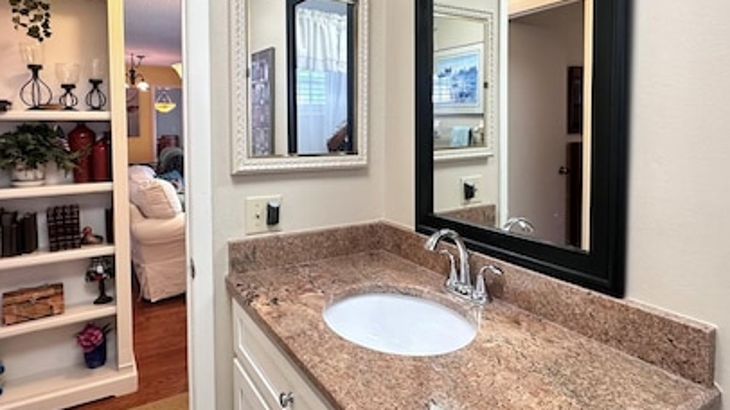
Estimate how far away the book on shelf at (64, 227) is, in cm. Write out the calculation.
Edges: (64, 204), (64, 250)
Actual size ≈ 22.0 cm
Apparent size = 250 - 204 = 46 px
Focal length ≈ 460 px
Depth = focal length × actual size / apparent size = 460 × 22.0 / 46 = 220.0 cm
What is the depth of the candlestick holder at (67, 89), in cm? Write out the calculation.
Edges: (66, 62), (66, 110)
Actual size ≈ 22.8 cm
Apparent size = 110 - 62 = 48 px
Depth = focal length × actual size / apparent size = 460 × 22.8 / 48 = 218.5 cm
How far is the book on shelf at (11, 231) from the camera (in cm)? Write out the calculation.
Edges: (9, 211), (10, 256)
Actual size ≈ 20.6 cm
Apparent size = √((10 - 9)² + (256 - 211)²) = 45 px
Depth = focal length × actual size / apparent size = 460 × 20.6 / 45 = 210.6 cm
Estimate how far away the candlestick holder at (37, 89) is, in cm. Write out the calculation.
Edges: (35, 63), (35, 109)
Actual size ≈ 21.7 cm
Apparent size = 109 - 63 = 46 px
Depth = focal length × actual size / apparent size = 460 × 21.7 / 46 = 217.0 cm
